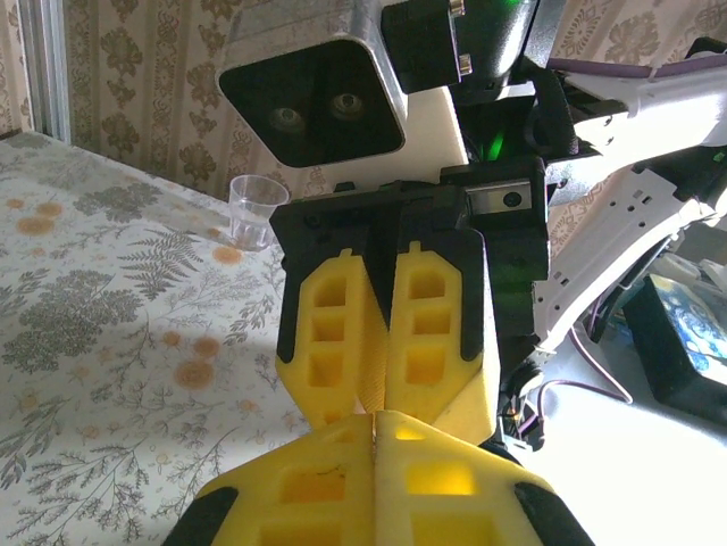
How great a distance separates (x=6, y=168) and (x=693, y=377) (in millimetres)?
1048

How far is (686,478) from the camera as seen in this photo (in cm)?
59.9

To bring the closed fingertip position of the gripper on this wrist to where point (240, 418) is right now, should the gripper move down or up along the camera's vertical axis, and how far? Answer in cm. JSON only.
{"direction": "down", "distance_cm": 11.3}

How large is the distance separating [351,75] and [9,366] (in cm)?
47.1

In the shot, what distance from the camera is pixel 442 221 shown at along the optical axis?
135 mm

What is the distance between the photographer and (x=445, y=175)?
0.506 ft

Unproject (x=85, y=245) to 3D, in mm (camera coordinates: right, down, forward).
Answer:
(-363, -37, 565)

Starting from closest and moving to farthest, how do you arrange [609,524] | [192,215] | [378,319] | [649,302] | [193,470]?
[378,319] → [193,470] → [609,524] → [192,215] → [649,302]

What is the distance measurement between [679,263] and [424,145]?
97.7 centimetres

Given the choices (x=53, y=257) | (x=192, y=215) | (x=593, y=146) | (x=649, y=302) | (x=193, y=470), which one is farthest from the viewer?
(x=649, y=302)

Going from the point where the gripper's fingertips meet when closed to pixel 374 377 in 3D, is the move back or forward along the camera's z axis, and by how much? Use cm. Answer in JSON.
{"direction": "forward", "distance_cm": 3.8}

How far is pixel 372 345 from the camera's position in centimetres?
13.3

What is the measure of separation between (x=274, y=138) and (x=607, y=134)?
21.7 centimetres

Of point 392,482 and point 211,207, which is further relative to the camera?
point 211,207

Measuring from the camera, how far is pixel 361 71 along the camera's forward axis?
0.11 m

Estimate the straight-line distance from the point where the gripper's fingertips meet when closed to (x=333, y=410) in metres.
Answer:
0.03

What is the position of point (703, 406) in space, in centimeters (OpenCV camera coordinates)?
(52.4, 20.7, 68.2)

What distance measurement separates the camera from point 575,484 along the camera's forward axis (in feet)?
1.73

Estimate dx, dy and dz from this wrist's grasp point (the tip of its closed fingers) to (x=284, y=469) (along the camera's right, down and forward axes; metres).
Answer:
(-0.015, -0.003, -0.024)

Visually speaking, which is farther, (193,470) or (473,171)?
(193,470)

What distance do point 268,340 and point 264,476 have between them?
19.35 inches

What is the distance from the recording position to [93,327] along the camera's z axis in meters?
0.48

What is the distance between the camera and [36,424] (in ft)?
1.25

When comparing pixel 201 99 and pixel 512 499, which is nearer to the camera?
pixel 512 499

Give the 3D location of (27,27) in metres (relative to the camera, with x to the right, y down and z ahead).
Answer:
(-0.512, -0.370, 0.662)

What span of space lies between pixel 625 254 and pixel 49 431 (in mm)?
540

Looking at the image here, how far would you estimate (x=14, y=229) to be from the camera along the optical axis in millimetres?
545
